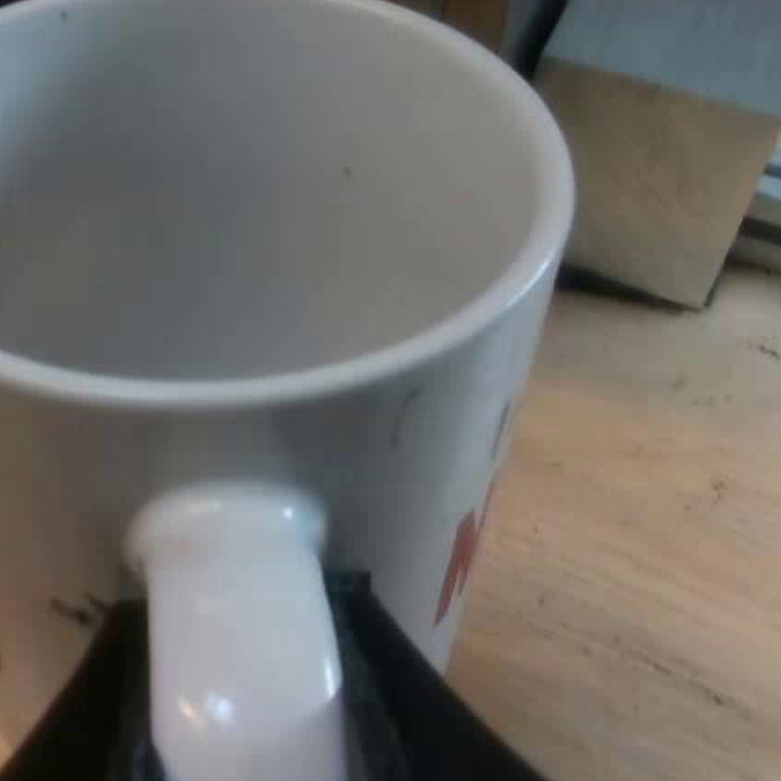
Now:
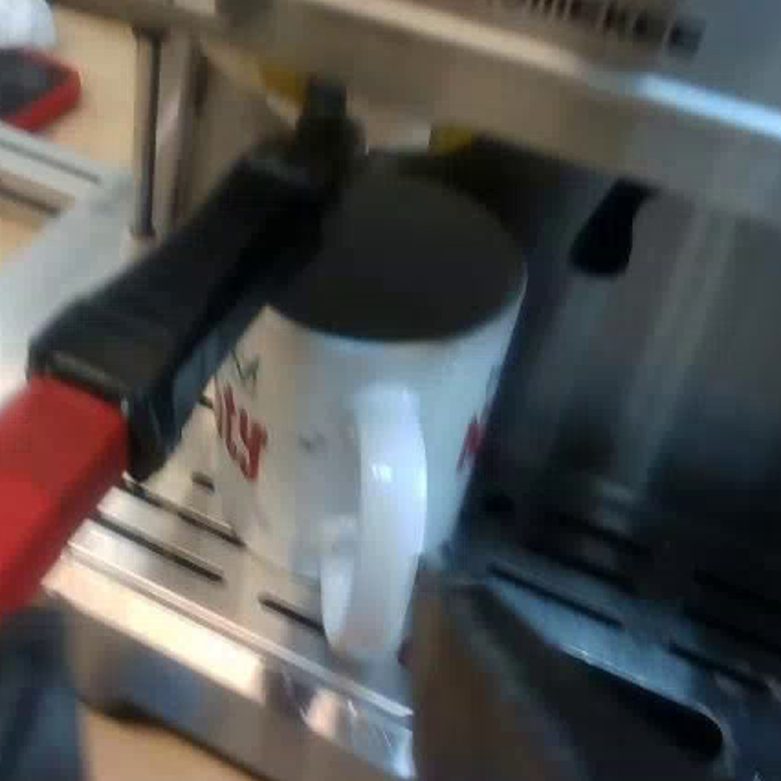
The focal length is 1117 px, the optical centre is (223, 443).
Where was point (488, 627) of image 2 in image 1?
on the gripper
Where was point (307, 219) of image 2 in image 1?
out of view
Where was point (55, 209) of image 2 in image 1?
out of view
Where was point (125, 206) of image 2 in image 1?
out of view
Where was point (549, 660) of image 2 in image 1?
on the gripper
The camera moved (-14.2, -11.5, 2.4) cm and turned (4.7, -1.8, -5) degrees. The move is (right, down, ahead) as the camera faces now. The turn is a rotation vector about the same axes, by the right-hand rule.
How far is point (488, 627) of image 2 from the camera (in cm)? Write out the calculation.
In image 1: it moves with the camera, so can't triangulate
Depth ≈ 11.2 cm
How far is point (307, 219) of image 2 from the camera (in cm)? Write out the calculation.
In image 1: out of view, so can't triangulate
Depth ≈ 23.6 cm
